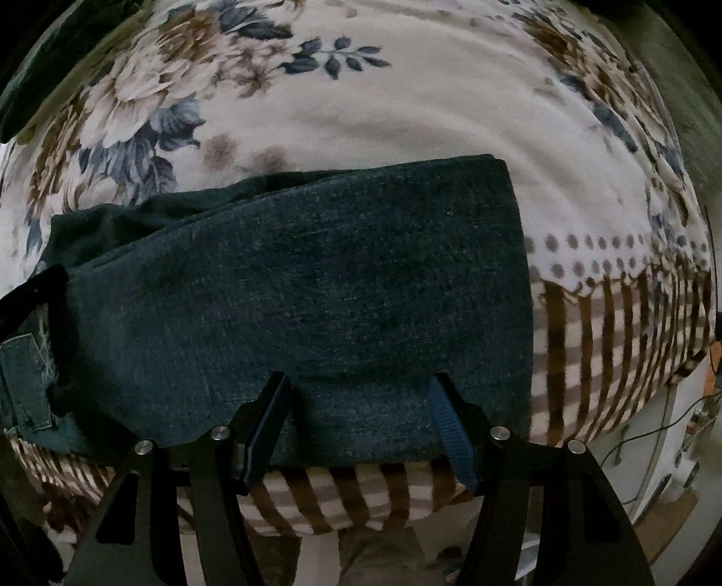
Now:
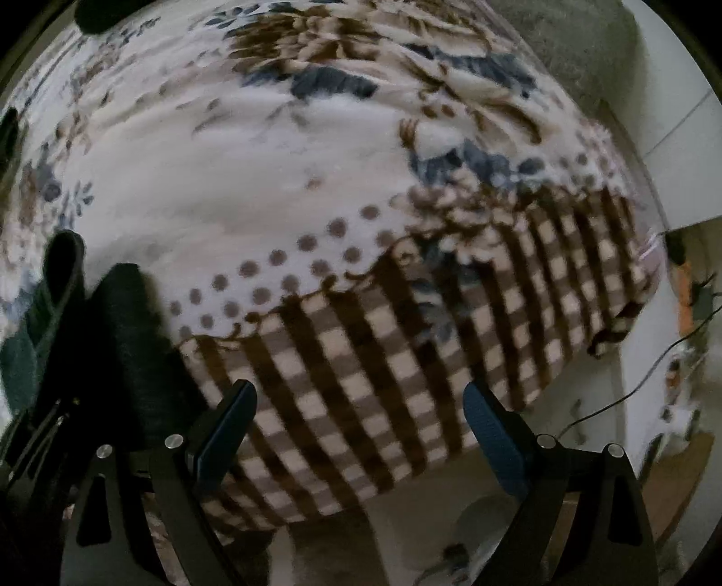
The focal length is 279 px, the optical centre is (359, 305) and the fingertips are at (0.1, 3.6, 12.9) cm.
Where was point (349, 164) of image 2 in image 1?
[630, 198]
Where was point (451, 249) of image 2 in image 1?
[660, 280]
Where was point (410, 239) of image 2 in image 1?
[650, 265]
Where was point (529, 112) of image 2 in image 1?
[687, 205]
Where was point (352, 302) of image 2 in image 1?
[630, 295]
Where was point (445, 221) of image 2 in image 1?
[659, 261]
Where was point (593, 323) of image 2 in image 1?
[684, 356]
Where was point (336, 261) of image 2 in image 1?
[626, 263]
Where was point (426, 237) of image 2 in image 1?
[654, 268]
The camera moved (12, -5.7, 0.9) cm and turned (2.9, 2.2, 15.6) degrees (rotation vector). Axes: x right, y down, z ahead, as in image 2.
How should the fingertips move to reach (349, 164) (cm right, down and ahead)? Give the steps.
Same point in image 1: (630, 198)
Lens distortion: too large to triangulate
Depth by eye: about 14.8 cm
Right of the camera: about -0.6 cm
Down from the camera: about -8.2 cm
From the fingertips = (right, down, depth) - fingertips = (-0.6, -8.2, 14.8) - (0.1, 3.6, 12.9) = (-0.7, -11.8, 1.9) cm
Is that point where the fingertips would close? no
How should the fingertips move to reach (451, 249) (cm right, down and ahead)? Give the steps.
Same point in image 1: (660, 280)
Lens distortion: too large to triangulate
Depth by eye: about 15.1 cm
Right of the camera: about 5.3 cm
Down from the camera: about -3.1 cm
From the fingertips = (right, down, depth) - fingertips = (5.3, -3.1, 15.1) - (0.1, 3.6, 12.9) = (5.2, -6.7, 2.2) cm
Is that point where the fingertips would close? no
